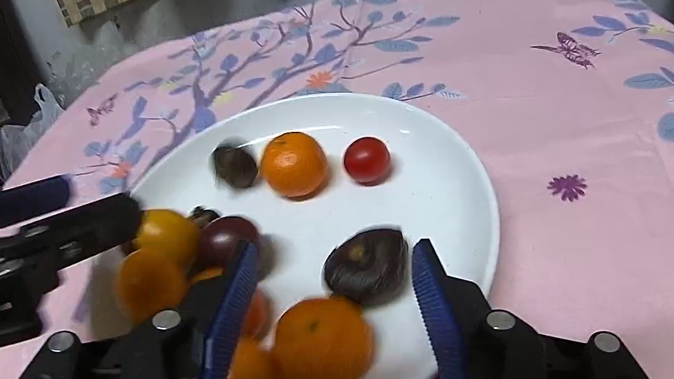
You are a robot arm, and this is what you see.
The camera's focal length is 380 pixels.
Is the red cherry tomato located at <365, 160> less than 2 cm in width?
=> Nope
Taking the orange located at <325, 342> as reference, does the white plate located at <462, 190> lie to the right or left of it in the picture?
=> Right
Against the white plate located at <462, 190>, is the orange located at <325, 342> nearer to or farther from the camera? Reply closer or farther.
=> Closer
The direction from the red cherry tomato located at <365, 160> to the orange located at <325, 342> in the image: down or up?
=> Down
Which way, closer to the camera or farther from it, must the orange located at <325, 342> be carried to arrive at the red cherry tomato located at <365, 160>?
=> Farther
